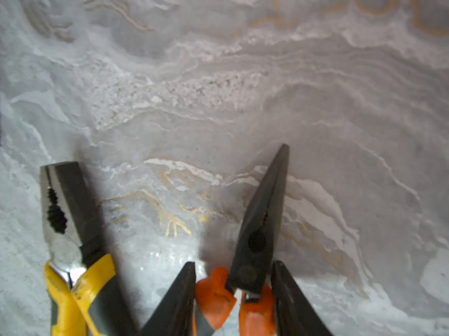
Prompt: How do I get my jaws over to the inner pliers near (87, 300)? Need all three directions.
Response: left by 0.078 metres, down by 0.015 metres, back by 0.005 metres

